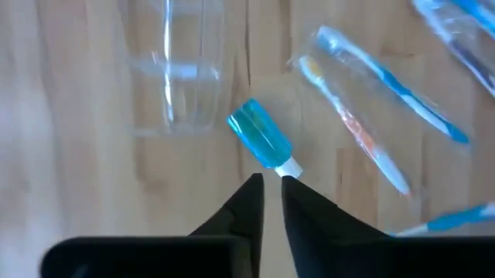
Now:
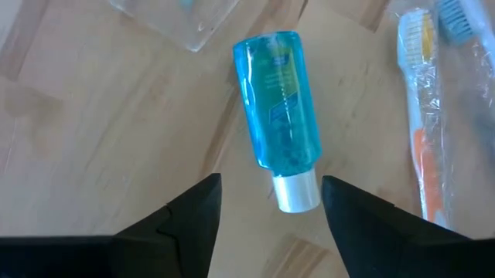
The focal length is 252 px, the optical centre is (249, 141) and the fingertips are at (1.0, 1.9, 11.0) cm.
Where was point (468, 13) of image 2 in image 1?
[331, 41]
